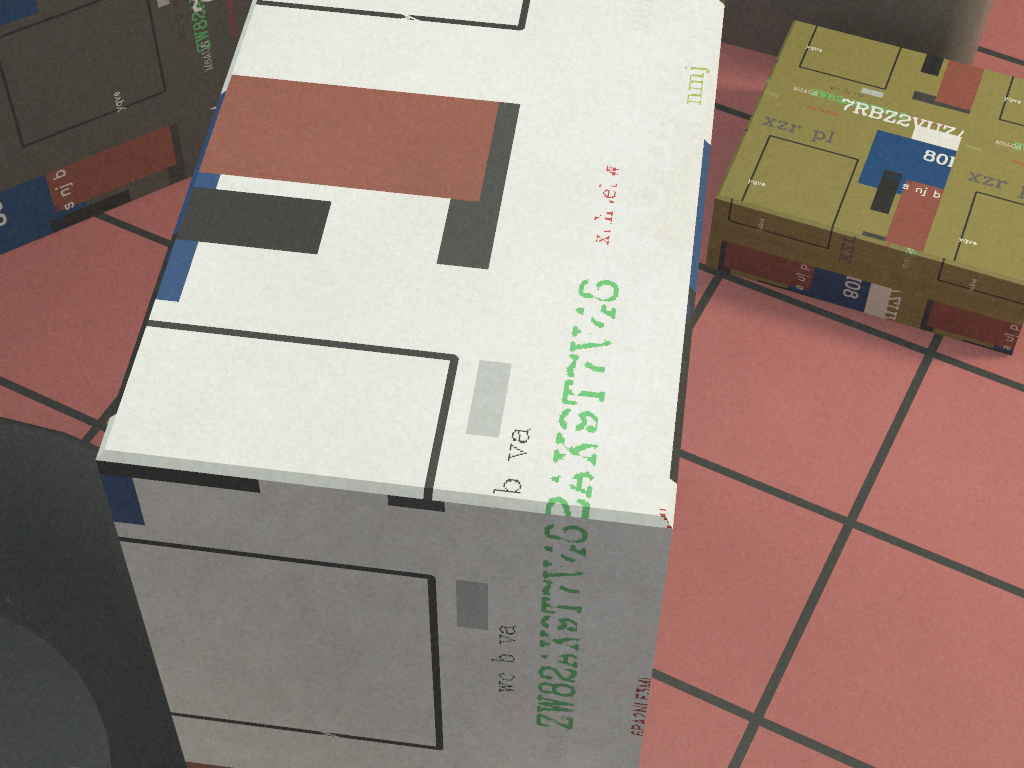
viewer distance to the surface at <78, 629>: 40 cm.
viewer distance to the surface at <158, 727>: 38 cm.
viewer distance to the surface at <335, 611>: 19 cm.
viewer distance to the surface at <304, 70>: 21 cm.
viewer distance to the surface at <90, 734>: 38 cm.
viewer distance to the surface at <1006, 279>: 44 cm.
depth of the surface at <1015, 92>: 47 cm.
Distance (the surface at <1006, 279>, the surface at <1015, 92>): 7 cm.
